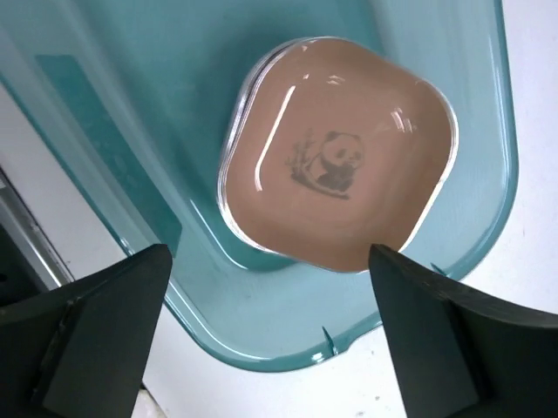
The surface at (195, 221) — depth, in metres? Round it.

0.27

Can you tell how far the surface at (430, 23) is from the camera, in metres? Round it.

0.27

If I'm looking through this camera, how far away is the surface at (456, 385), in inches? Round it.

3

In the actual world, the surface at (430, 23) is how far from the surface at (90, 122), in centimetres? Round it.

26

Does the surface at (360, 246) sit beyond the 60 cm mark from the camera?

no

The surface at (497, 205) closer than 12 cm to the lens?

no

